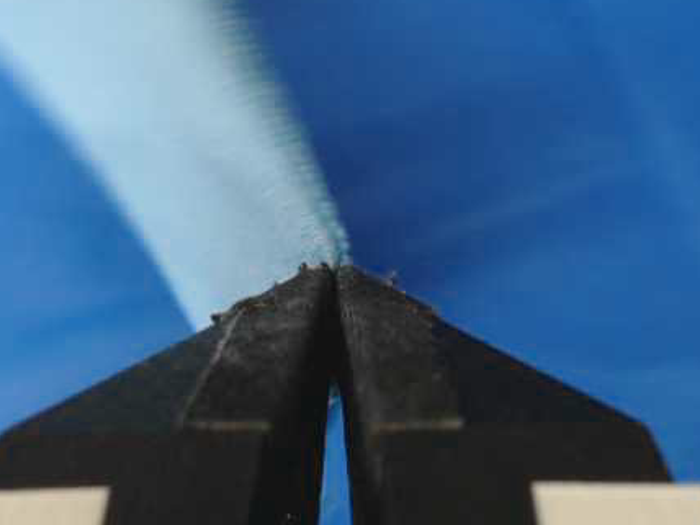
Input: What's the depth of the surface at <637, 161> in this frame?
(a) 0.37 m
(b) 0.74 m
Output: a
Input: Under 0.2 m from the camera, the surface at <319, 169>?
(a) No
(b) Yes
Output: a
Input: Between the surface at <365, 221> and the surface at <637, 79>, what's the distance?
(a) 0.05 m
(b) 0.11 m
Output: b
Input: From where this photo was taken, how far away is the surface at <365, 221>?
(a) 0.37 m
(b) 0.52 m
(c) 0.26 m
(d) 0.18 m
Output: a
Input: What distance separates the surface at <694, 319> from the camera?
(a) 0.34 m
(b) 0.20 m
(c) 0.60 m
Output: a
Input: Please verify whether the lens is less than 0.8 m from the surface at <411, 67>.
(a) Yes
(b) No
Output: a
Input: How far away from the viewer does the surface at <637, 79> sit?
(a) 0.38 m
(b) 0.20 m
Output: a
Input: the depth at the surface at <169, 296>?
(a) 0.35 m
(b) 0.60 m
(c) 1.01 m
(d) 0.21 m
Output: a
